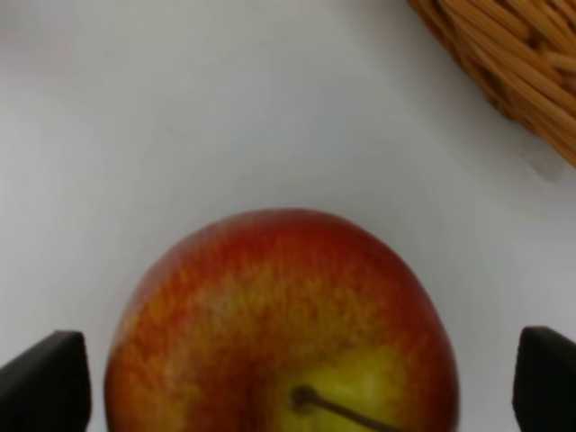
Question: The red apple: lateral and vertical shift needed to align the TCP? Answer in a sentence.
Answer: The lateral and vertical move bringing the gripper in line with the red apple is 0.3 in to the left and 0.8 in up.

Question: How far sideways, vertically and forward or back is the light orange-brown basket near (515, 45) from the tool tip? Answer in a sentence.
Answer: The three-part move needed to put the fingertips on the light orange-brown basket is 1.7 in to the right, 2.5 in up and 0.8 in forward.

